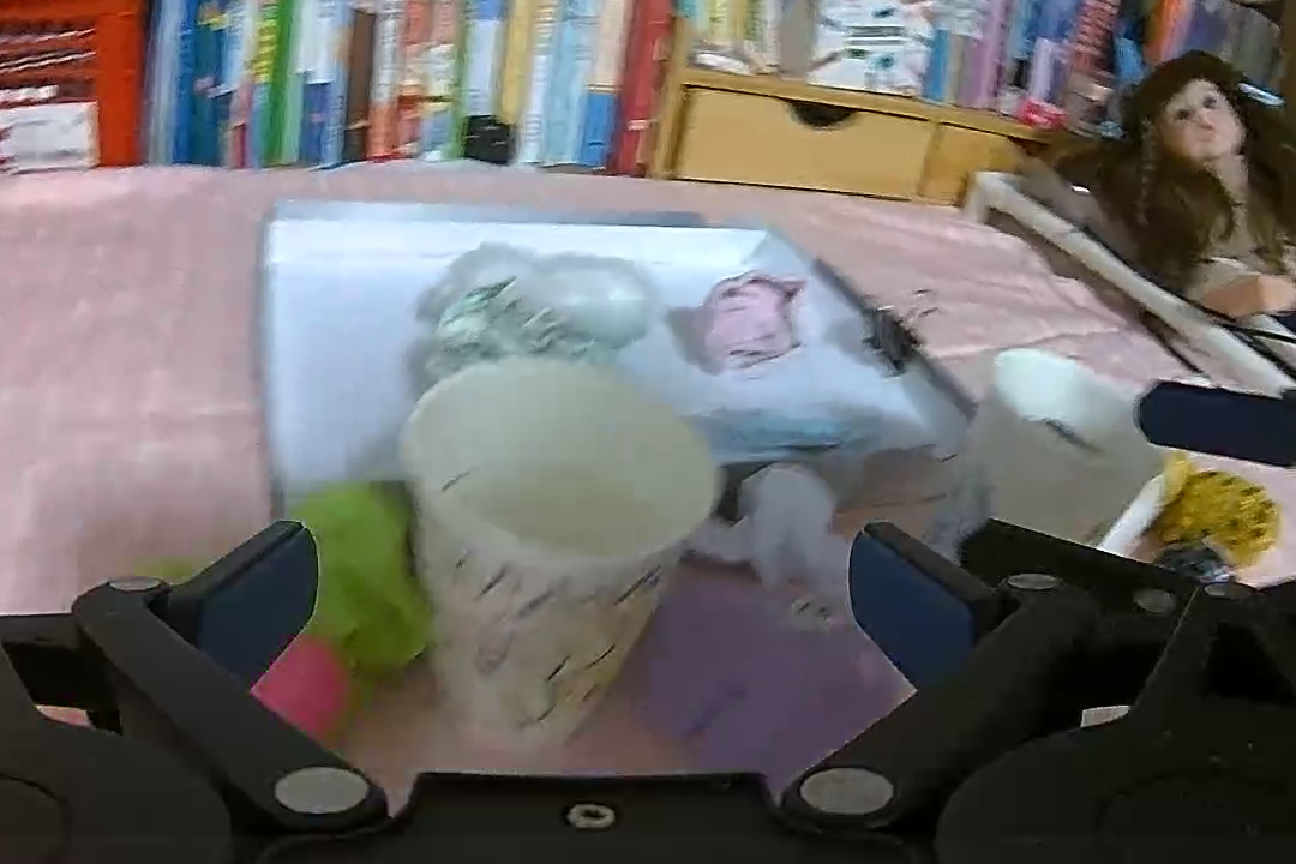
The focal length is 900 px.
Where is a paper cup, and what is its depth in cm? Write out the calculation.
Pixel: (558, 487)
Opposite edges: (437, 675), (614, 371)
Size in pixels = √((614 − 437)² + (675 − 371)²) = 352 px
Actual size ≈ 9.5 cm
Depth = focal length × actual size ÷ size in pixels = 900 × 9.5 ÷ 352 = 24.3 cm
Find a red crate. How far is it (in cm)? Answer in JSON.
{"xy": [52, 37], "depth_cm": 45.8}
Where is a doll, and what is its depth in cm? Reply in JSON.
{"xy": [1225, 205], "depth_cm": 53.6}
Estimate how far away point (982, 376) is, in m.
0.47
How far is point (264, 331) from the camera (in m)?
0.38
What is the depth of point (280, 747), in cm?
6.4
